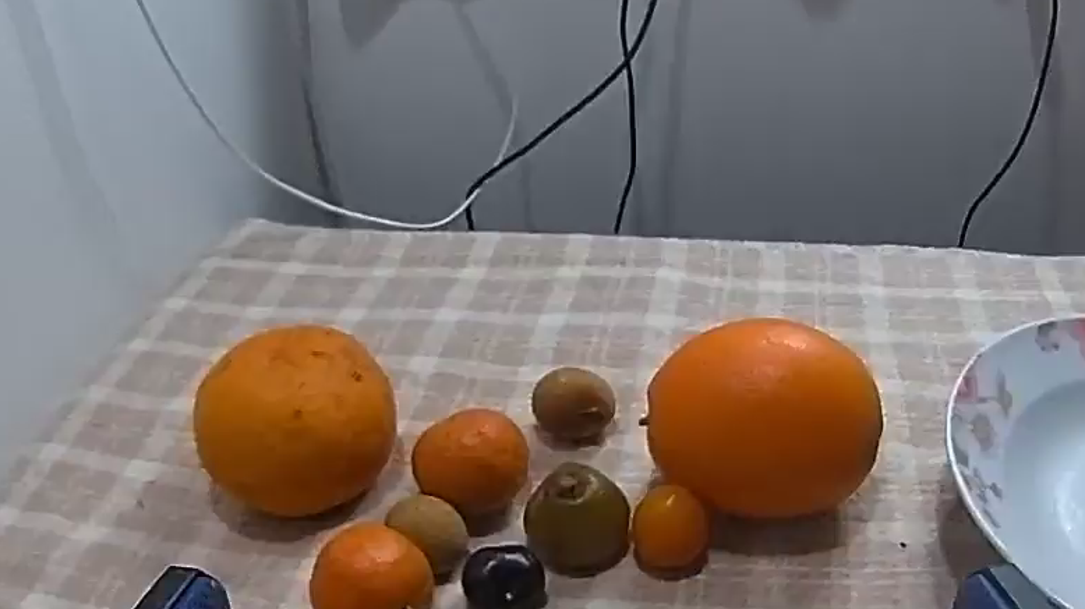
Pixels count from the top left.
**Question:** With x counting up from the image's left edge, would assigning the green-brown fruit at (428, 520)'s x to the speckled large orange at (762, 413) by mistake give an x that is too large or too small?
1: too large
2: too small
**Answer:** 2

**Question:** For someone standing across from the camera and looking straight back at it, is the green-brown fruit at (428, 520) to the left or right of the speckled large orange at (762, 413)?
1: right
2: left
**Answer:** 1

**Question:** A case fits the speckled large orange at (762, 413) snugly. Would there be room to spare if the brown kiwi-like fruit at (576, 514) were put in it instead?
1: yes
2: no
**Answer:** 1

**Question:** Reading the image line by line, starting at the top like a page of text, which of the speckled large orange at (762, 413) or the green-brown fruit at (428, 520) comes earlier?
1: the green-brown fruit
2: the speckled large orange
**Answer:** 2

**Question:** Which would use up less space in a suitcase: the speckled large orange at (762, 413) or the brown kiwi-like fruit at (576, 514)?
1: the speckled large orange
2: the brown kiwi-like fruit
**Answer:** 2

